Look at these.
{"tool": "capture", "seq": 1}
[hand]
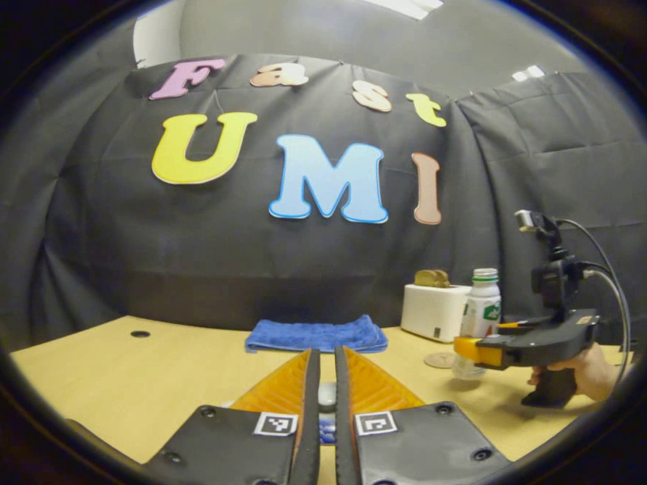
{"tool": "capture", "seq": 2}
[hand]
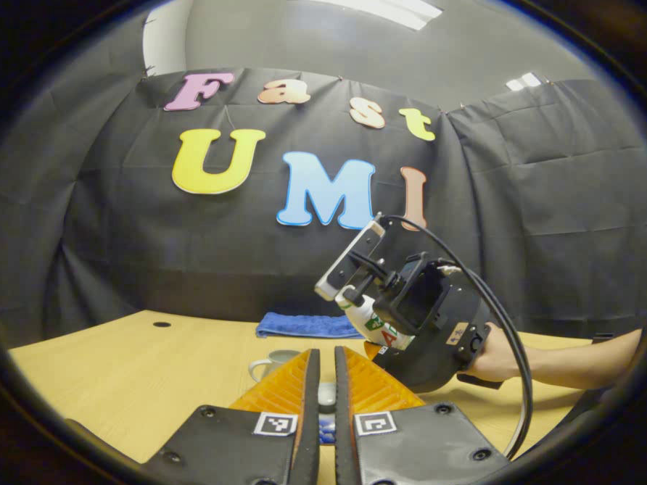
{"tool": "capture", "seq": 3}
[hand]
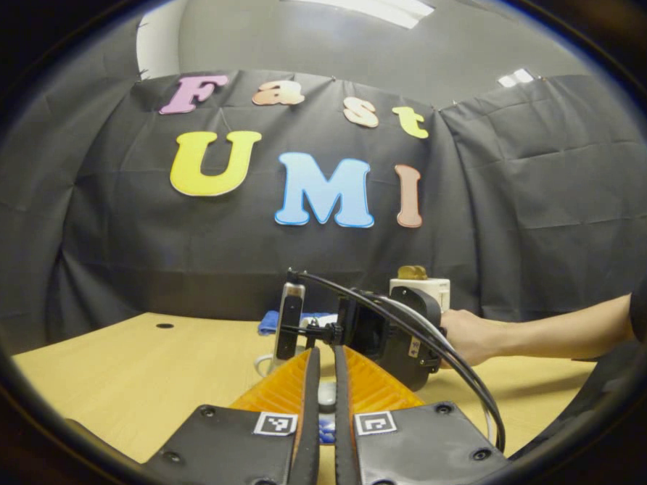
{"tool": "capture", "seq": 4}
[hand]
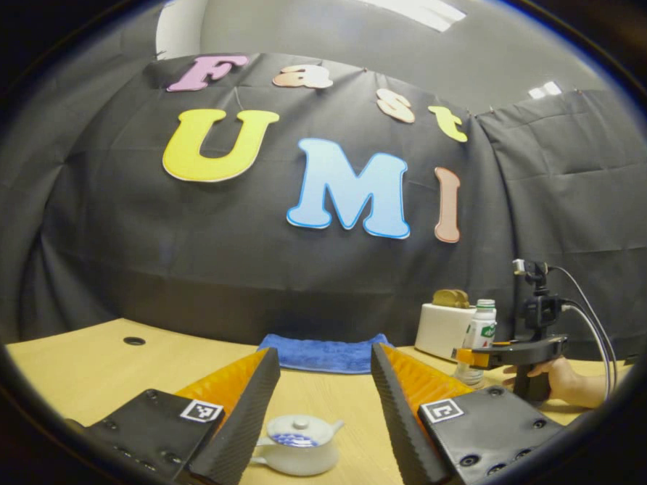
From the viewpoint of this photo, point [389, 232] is 687 mm away.
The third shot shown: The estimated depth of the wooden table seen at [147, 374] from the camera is 261 mm.
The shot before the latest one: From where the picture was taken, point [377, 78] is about 1165 mm away.
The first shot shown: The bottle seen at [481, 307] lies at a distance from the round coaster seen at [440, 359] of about 264 mm.
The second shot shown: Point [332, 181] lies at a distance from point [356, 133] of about 343 mm.
